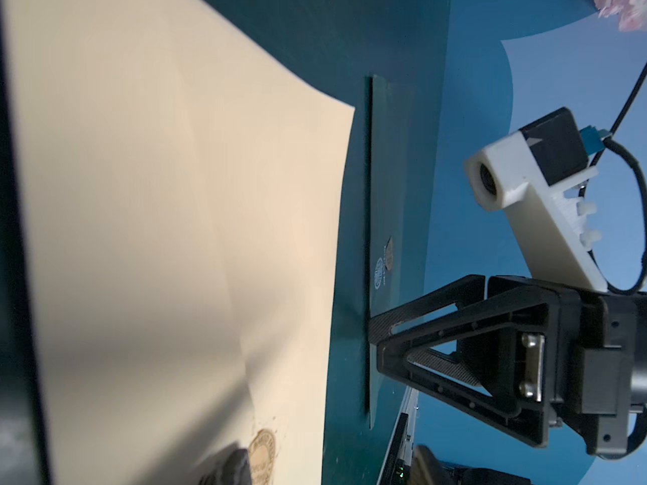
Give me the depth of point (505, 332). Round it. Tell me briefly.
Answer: Roughly 6 in.
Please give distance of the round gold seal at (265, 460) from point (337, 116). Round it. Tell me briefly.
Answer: Roughly 5 in.
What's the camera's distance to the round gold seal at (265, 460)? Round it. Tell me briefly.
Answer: Close to 4 in.
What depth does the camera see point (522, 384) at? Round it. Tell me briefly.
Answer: 6 in.
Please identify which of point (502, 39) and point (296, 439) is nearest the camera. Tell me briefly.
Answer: Point (296, 439).
